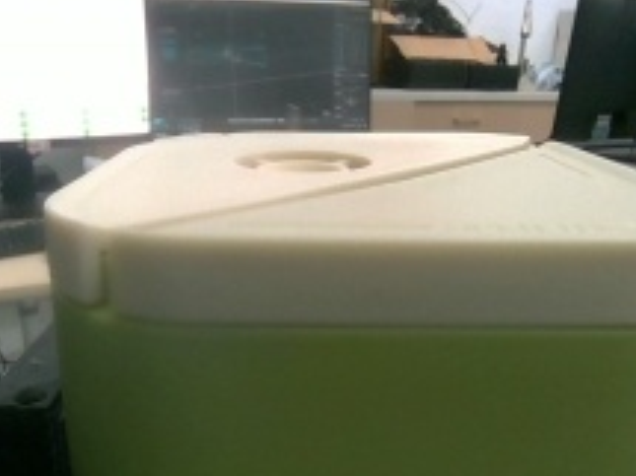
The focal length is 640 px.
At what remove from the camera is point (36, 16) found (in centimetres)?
133.3

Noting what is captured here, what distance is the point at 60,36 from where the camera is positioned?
136.4cm

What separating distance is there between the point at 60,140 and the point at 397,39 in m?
1.810

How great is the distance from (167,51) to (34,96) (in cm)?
30.5

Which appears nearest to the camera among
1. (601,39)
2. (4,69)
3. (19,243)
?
(19,243)

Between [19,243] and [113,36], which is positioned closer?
[19,243]

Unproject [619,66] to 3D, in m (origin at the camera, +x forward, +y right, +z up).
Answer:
(1.742, 0.773, 0.438)

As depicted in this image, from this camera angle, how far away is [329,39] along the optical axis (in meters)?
1.545

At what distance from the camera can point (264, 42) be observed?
1503 millimetres

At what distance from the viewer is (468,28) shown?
3.302 meters

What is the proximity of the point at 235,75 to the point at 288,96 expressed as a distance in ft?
0.440

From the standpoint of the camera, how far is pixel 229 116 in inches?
59.48

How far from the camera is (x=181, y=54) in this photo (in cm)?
145.4

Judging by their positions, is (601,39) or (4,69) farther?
(601,39)

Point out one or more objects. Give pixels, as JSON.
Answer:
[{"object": "cream lid", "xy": [386, 279]}]

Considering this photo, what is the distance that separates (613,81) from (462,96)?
1.096m

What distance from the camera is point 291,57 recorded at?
152.6 centimetres

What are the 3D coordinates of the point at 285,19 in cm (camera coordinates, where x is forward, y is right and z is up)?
(150.6, -7.7, 49.8)
